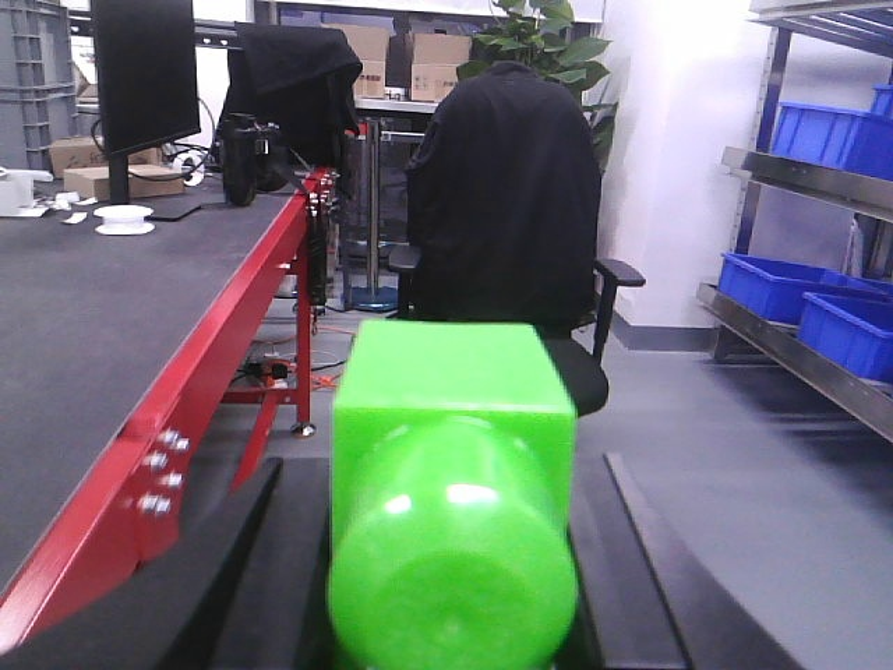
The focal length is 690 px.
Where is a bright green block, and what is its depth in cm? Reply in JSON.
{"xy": [454, 578], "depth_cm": 7.9}
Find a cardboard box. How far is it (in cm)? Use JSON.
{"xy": [85, 180], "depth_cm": 162.6}
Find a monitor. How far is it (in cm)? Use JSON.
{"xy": [144, 38], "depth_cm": 144.9}
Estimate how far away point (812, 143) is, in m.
2.17
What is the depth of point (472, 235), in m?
2.00
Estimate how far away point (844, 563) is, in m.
1.78
